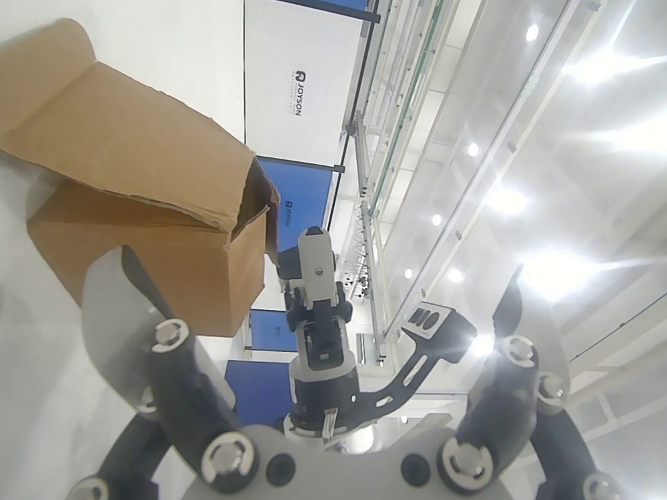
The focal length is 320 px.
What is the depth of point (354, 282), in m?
7.607
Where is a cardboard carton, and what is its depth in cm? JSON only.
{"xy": [159, 179], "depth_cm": 12.3}
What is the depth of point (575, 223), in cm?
460.1
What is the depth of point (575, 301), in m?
5.113
